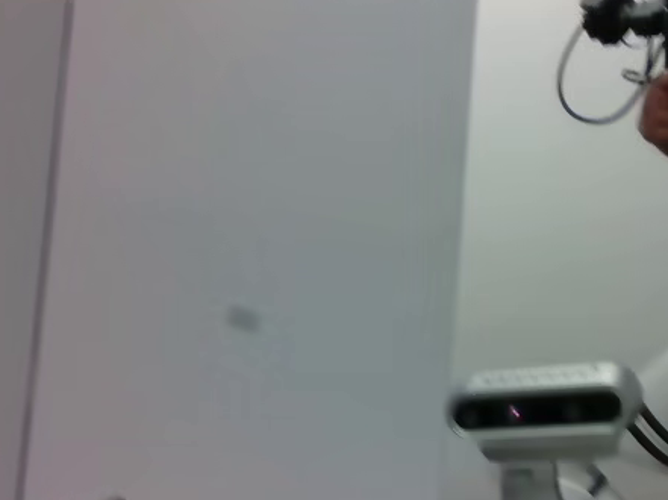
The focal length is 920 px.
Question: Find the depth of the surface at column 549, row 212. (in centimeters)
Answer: 170.1 centimeters

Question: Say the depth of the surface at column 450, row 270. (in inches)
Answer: 34.3 inches

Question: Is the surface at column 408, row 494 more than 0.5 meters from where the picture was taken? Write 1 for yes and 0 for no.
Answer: 1

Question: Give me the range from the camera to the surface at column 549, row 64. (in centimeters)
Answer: 170.9 centimeters

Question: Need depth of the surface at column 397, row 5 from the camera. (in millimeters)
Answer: 872 millimeters

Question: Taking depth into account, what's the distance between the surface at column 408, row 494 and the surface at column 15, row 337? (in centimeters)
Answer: 38.4 centimeters

